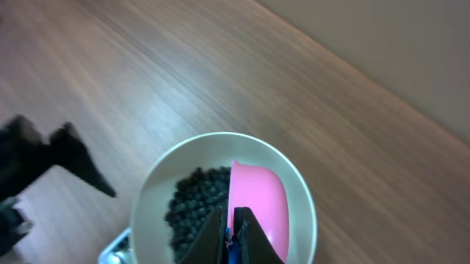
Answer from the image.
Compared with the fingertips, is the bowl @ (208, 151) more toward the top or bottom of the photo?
top
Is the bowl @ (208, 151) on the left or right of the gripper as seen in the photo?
left
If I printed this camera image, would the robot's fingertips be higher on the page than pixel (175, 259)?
yes
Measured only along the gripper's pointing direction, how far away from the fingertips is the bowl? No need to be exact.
6 inches
